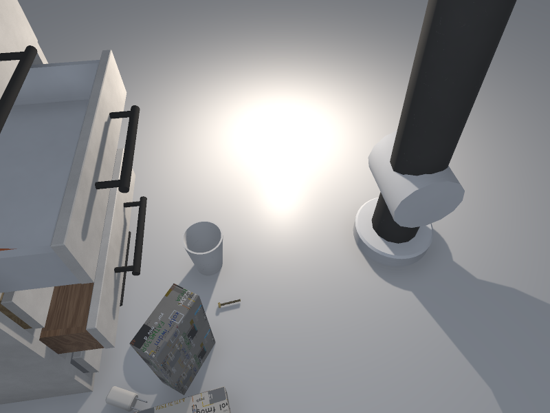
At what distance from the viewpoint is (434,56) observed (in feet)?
1.41

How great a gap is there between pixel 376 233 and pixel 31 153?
55.5 centimetres

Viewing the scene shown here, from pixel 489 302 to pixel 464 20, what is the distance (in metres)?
0.48

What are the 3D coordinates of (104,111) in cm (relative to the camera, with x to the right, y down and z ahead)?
(-20.7, -11.6, 47.3)

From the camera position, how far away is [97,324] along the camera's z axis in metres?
0.47

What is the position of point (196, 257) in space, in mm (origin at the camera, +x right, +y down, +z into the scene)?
(-129, 84, 640)

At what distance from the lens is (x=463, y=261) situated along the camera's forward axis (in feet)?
2.35

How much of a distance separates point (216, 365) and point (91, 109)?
0.41 m

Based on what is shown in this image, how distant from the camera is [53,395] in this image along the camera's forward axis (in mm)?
572

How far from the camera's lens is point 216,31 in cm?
124.9

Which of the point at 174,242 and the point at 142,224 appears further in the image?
the point at 174,242

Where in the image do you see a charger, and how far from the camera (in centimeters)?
[122, 398], 55.9 centimeters

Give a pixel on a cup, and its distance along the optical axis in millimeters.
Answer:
(203, 242), 703 millimeters

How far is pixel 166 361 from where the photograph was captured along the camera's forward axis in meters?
0.47

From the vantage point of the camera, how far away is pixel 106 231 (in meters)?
0.55

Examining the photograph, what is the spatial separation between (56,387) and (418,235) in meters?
0.63

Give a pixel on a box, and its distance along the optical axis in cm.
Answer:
(175,339), 47.5 cm

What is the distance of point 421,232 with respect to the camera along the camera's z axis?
0.72m

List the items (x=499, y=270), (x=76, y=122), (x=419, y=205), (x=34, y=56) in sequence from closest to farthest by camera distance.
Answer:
(x=34, y=56)
(x=76, y=122)
(x=419, y=205)
(x=499, y=270)

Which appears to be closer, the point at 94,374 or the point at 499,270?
the point at 94,374
